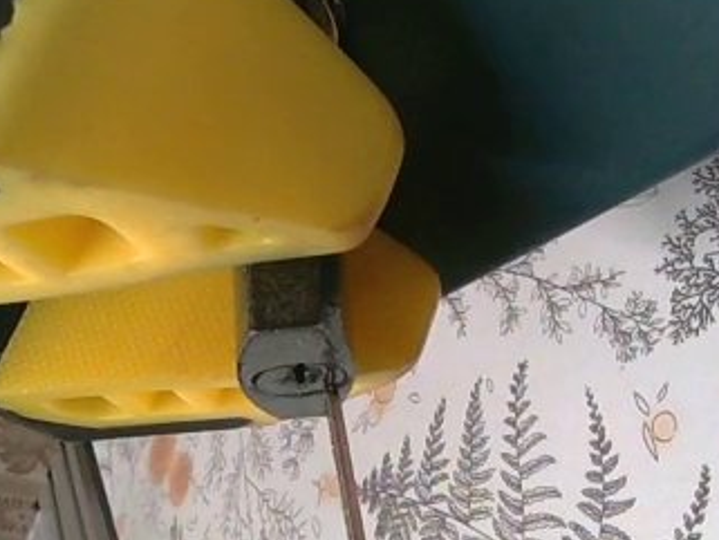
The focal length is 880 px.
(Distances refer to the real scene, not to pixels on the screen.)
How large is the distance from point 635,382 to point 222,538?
23.7cm

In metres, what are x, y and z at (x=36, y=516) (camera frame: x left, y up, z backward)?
(0.258, -0.198, -0.691)

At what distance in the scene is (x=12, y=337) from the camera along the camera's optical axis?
0.13 m

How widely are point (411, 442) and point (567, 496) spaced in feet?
0.25

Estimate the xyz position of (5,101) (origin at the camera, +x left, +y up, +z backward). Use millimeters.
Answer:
(29, 14, -73)

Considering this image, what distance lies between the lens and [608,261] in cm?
24.0

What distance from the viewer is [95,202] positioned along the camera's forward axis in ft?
0.26

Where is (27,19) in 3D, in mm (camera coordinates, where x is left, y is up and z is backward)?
(28, 21, -75)

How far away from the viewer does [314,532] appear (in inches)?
12.86

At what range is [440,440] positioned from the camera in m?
0.28

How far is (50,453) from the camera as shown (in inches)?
27.43

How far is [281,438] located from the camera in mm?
373

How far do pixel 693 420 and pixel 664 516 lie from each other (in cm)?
2.3

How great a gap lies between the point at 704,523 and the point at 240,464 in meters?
0.25

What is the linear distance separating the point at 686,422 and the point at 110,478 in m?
0.44

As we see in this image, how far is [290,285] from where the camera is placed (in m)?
0.10

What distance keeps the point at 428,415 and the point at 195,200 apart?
21.6 centimetres

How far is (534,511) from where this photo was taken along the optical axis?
0.23m
